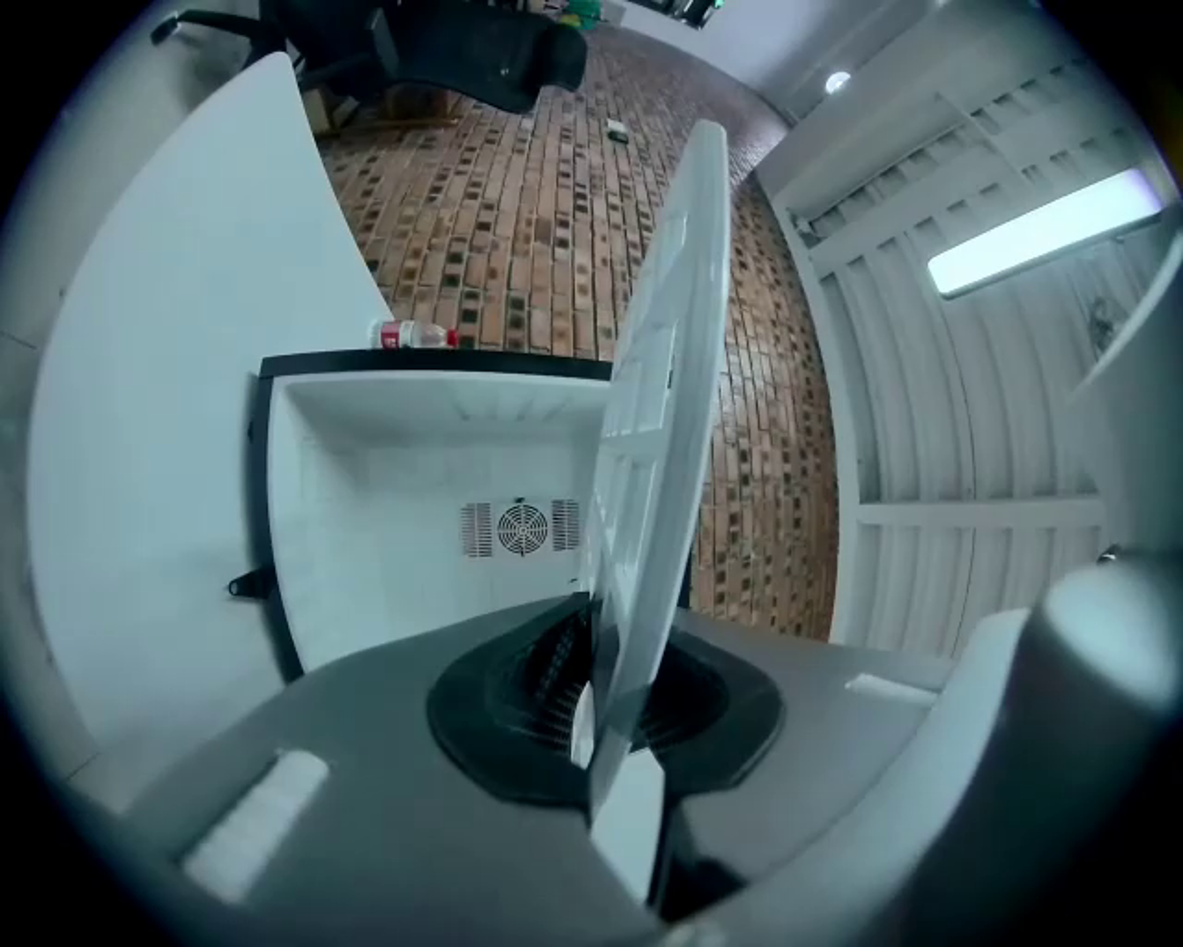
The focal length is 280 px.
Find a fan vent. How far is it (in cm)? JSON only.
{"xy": [524, 524], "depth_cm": 43.3}
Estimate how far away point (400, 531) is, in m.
0.37
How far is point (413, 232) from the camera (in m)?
0.56
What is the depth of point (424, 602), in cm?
37.4
